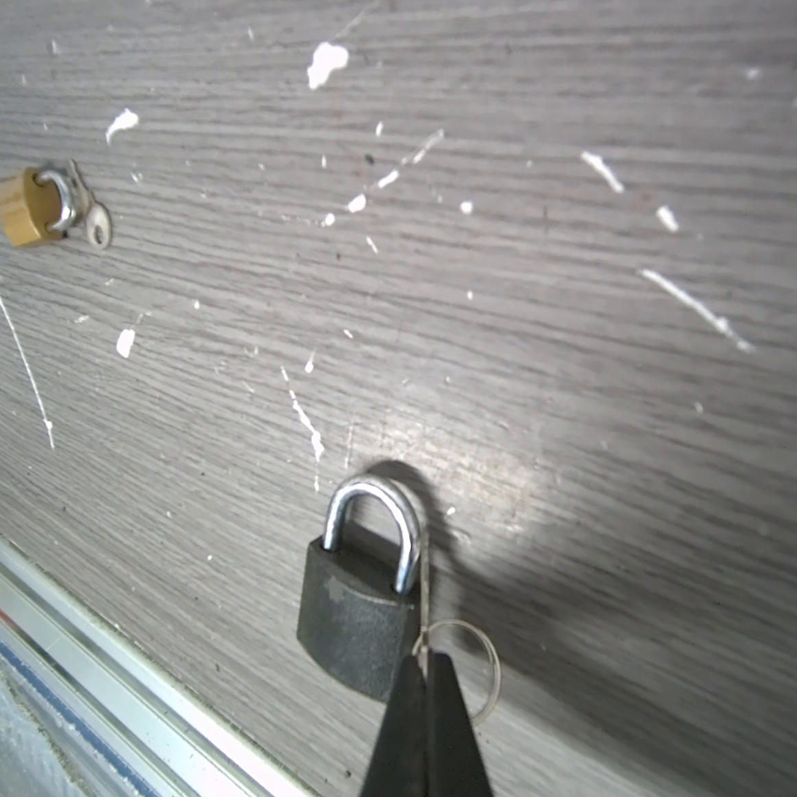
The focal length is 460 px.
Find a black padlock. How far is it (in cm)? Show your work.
Pixel: (356, 631)
Endpoints: (349, 687), (378, 477)
Size in pixels = √((378 − 349)² + (687 − 477)²) = 212 px
Actual size ≈ 4.9 cm
Distance = focal length × actual size ÷ size in pixels = 460 × 4.9 ÷ 212 = 10.6 cm
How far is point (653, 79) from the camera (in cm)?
7.4
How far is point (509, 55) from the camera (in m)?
0.08
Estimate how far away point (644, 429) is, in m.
0.08
